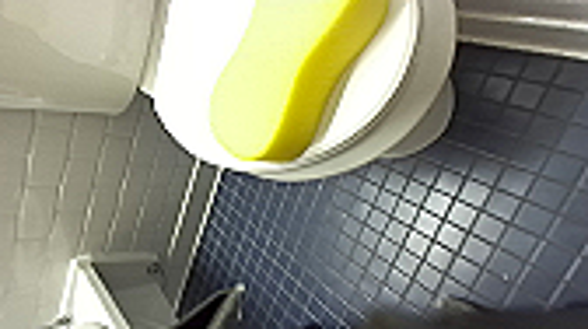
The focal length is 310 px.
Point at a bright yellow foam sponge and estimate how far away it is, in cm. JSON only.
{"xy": [306, 36], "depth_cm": 27.4}
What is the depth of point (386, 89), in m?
0.291
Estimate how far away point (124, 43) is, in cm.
54.2
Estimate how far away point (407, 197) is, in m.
0.715
